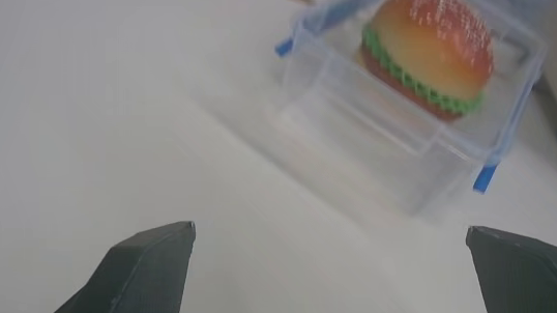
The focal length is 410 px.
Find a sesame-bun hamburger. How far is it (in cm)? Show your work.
Position in the image: (427, 46)
Edge pixels: (378, 11), (486, 83)
Size in pixels = √((486 − 378)² + (83 − 11)²) = 130 px
Actual size ≈ 9.6 cm
Distance = focal length × actual size / size in pixels = 410 × 9.6 / 130 = 30.3 cm
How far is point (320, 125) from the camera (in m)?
0.311
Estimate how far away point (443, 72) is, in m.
0.280
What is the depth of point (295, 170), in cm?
28.1
